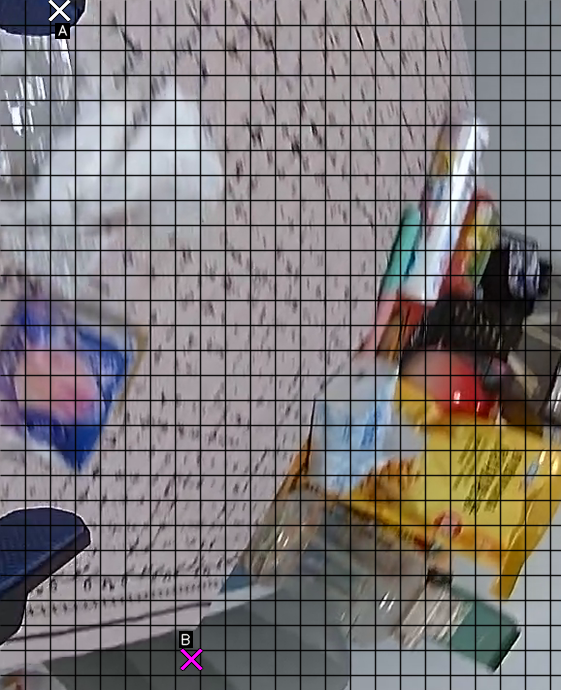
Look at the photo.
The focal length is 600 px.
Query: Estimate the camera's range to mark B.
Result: 86.0 centimeters.
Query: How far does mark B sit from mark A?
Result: 96.3 centimeters.
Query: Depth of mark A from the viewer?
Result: 9.0 centimeters.
